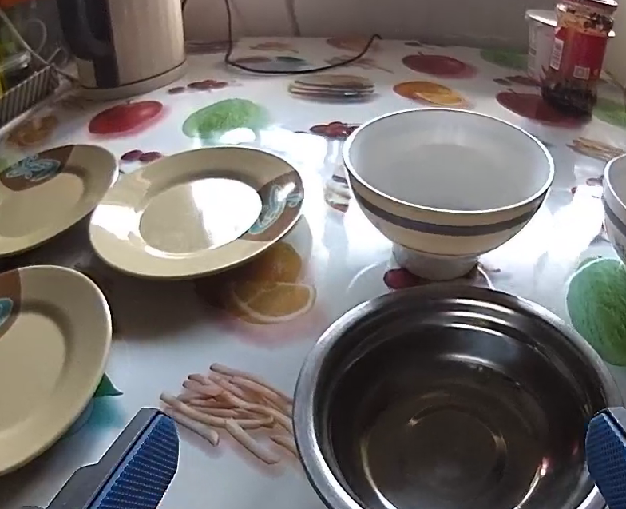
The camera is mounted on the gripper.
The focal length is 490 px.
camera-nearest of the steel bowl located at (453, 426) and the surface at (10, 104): The steel bowl located at (453, 426)
